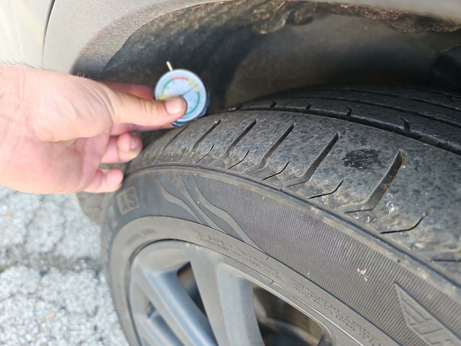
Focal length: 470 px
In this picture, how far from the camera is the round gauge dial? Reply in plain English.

38.0 cm or so.

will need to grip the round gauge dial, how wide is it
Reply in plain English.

Maybe 4.5 cm.

